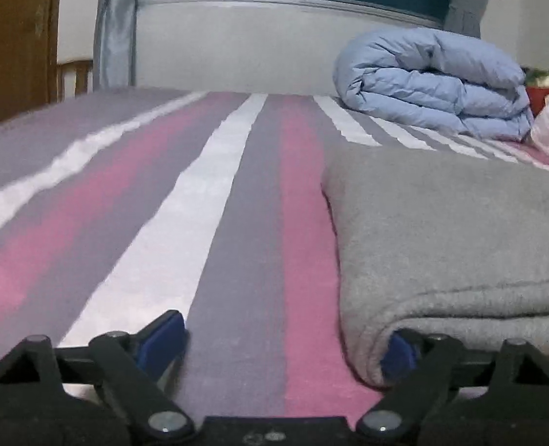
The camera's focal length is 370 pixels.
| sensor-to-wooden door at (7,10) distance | 129.3 cm |
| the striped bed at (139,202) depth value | 30.9 cm |
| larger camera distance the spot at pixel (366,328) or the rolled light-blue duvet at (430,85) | the rolled light-blue duvet at (430,85) |
